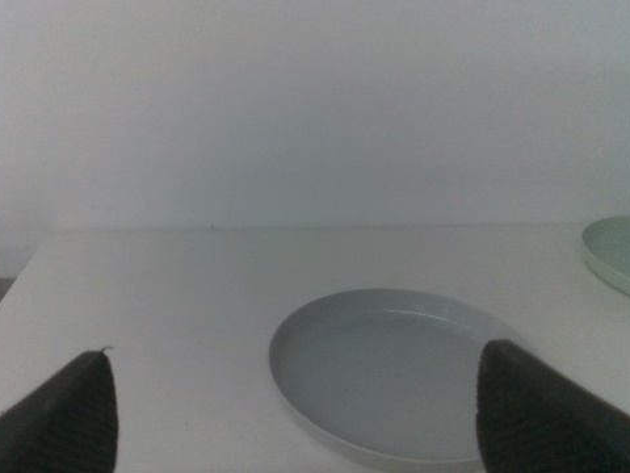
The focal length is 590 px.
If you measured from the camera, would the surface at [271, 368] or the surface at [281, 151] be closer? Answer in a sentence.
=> Of the surface at [271, 368] and the surface at [281, 151], nearest the camera position is the surface at [271, 368].
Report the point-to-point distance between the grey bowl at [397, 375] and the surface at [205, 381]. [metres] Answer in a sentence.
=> From the grey bowl at [397, 375] to the surface at [205, 381] it is 0.131 m.
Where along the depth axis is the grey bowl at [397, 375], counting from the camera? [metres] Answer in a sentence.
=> The distance between the lens and the grey bowl at [397, 375] is 0.409 m.
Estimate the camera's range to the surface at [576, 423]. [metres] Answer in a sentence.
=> In camera coordinates, the surface at [576, 423] has a depth of 0.086 m.
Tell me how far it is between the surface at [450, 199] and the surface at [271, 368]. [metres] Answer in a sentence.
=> distance from the surface at [450, 199] to the surface at [271, 368] is roughly 0.338 m
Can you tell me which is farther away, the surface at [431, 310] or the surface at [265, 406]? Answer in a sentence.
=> In terms of distance to the camera, between the surface at [431, 310] and the surface at [265, 406] the larger belongs to the surface at [431, 310].
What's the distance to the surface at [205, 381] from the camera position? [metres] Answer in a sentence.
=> In camera coordinates, the surface at [205, 381] has a depth of 0.401 m.
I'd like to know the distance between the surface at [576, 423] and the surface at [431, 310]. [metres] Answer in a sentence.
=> Measured in 3D, the distance from the surface at [576, 423] to the surface at [431, 310] is 0.391 m.
